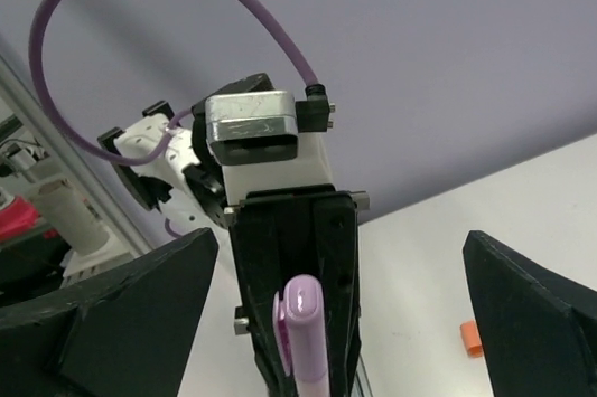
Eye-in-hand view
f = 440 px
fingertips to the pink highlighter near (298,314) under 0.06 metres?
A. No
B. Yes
B. Yes

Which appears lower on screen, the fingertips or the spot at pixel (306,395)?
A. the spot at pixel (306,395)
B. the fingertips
A. the spot at pixel (306,395)

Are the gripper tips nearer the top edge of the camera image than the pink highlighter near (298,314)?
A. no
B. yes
B. yes

